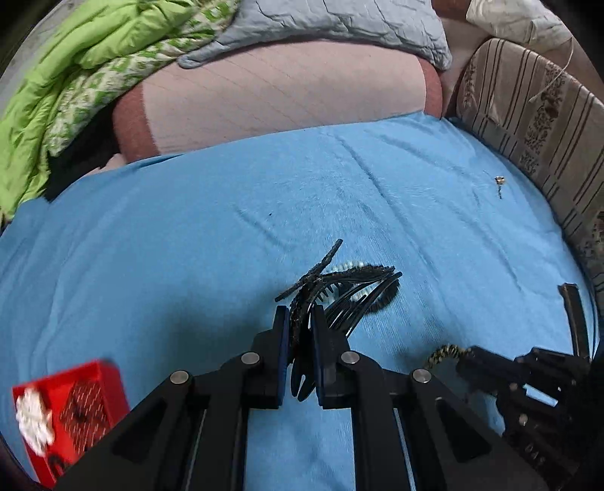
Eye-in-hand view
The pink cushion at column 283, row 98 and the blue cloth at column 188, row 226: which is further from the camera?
pink cushion
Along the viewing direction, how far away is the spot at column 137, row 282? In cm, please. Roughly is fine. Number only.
21
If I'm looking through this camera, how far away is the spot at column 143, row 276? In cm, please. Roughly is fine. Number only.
22
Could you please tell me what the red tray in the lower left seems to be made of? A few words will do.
Probably plastic
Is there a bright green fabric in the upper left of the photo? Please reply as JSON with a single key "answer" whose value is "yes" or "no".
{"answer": "yes"}
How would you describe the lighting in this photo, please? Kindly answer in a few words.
Soft and fairly dim
